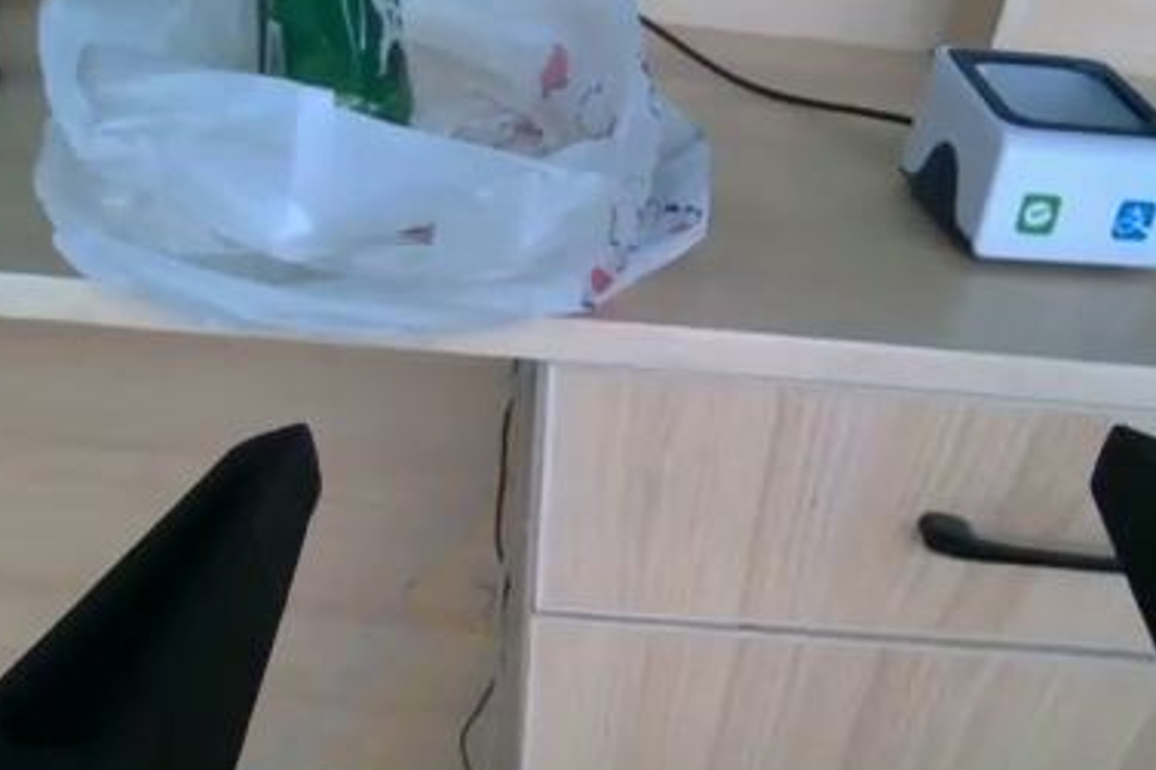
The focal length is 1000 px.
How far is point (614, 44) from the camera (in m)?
0.435
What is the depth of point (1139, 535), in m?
0.122
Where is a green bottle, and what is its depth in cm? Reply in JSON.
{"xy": [326, 13], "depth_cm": 39.9}
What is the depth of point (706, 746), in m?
0.474
